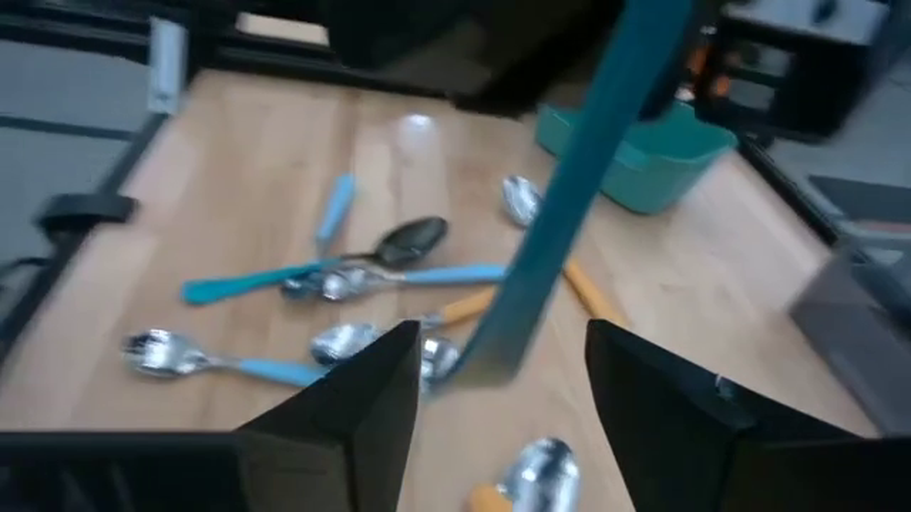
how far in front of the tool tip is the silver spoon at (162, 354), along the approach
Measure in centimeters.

About 13.9 cm, forward only.

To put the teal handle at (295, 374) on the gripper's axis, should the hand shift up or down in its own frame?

To aim directly at the teal handle at (295, 374), the end effector must shift, in its own frame, down.

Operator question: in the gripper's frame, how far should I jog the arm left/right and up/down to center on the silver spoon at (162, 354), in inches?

To center the silver spoon at (162, 354) on the tool axis, the gripper moves 7.4 in left and 3.7 in down.

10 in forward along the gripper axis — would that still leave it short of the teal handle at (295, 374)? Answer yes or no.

No.

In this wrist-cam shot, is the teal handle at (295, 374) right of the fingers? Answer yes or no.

No.

